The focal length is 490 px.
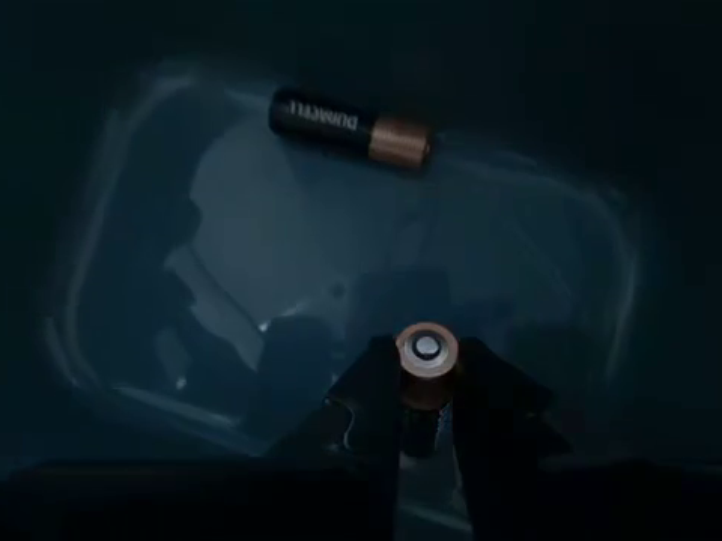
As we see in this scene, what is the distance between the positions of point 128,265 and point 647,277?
0.541ft

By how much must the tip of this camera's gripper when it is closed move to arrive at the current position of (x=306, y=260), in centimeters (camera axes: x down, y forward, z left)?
(-2.2, 5.0, 3.1)

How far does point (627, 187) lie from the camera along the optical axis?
5.66 inches

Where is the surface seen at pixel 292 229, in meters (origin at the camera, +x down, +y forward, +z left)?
(-0.013, 0.160, 0.022)

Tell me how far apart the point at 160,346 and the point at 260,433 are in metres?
0.044

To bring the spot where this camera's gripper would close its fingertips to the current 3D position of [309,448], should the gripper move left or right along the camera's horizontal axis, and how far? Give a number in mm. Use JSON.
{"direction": "left", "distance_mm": 20}

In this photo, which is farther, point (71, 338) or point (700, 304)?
point (71, 338)

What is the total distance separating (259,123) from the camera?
0.163m

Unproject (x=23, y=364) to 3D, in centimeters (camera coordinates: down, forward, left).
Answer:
(2.9, 15.2, 10.4)

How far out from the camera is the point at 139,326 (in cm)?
16.3

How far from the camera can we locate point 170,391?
161 millimetres

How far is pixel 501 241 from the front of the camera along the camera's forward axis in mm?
152

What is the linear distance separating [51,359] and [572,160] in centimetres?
17.9

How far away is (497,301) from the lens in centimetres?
15.1

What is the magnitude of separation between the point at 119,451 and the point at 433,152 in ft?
0.439

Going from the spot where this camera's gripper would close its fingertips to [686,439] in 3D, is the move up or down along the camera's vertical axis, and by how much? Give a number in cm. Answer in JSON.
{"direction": "down", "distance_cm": 2.1}

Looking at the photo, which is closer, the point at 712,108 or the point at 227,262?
the point at 712,108

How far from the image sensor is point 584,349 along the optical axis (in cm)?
14.7

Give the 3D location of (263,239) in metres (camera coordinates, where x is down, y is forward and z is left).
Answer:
(-0.010, 0.161, 0.032)

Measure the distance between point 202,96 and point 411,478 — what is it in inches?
5.58

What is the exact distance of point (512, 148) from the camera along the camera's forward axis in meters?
0.153

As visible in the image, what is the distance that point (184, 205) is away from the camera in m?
0.164

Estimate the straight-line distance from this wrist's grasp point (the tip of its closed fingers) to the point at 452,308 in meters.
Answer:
0.047

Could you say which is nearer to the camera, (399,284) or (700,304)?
(700,304)

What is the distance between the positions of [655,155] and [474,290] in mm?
63
